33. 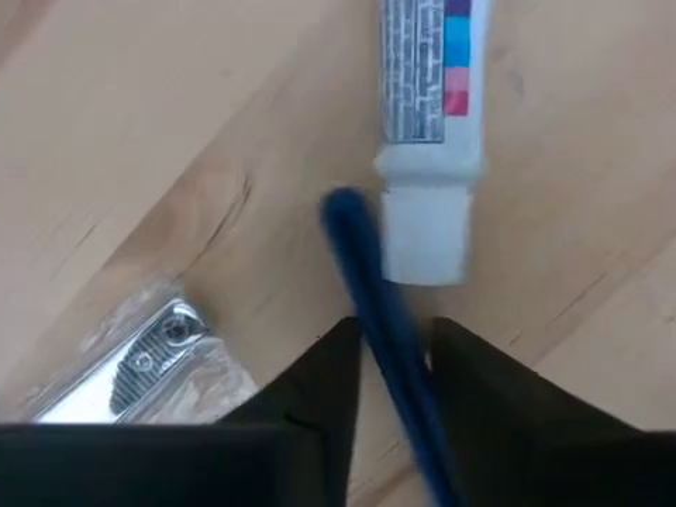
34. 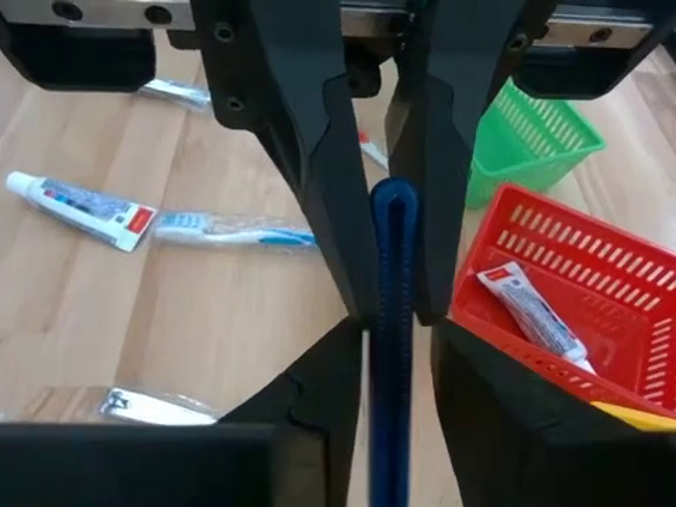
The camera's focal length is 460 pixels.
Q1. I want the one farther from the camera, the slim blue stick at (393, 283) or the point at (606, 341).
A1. point at (606, 341)

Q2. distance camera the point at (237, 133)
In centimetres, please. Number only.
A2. 39.6

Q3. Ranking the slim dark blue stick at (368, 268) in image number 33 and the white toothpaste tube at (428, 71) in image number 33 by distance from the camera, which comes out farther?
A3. slim dark blue stick

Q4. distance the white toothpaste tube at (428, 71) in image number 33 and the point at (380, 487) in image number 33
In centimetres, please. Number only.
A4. 10.0

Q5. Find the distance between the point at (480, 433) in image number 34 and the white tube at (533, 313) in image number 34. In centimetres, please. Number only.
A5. 23.9

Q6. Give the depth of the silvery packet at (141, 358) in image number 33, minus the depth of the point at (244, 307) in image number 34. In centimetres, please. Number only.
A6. -19.6

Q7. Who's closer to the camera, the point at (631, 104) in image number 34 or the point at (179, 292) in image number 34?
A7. point at (179, 292) in image number 34

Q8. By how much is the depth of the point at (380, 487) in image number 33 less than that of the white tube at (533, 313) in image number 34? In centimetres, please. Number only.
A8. 17.4

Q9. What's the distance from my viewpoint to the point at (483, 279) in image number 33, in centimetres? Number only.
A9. 10.4

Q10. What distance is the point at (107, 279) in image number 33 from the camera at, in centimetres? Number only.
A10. 10.7

